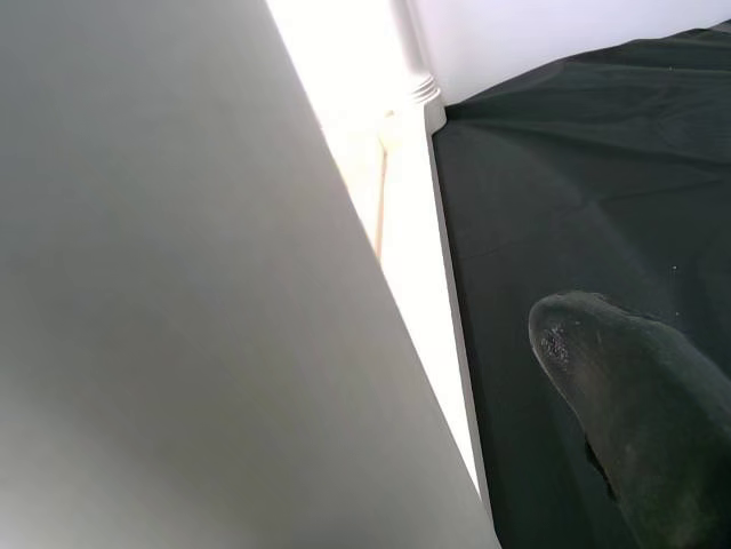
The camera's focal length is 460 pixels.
### Is the surface at x=358, y=57 nearer the camera than the surface at x=552, y=371, or is it the reverse?
surface at x=552, y=371

### The surface at x=409, y=82 is how far from the camera? Report lengths in inches. No need to be exact. Number only.
21

### How far does the camera sit from the surface at x=411, y=45? Report lengths in inches. No need to be exact. Number only.
20

### the depth at the surface at x=443, y=45? Report lengths in inches. No need to be exact. Number only.
20

### distance the surface at x=561, y=74 and the surface at x=443, y=45
Report lengths in inches. No need to be exact. Number only.
5

### In terms of distance from the camera, does the surface at x=561, y=74 exceed the surface at x=256, y=389? True or false?
True

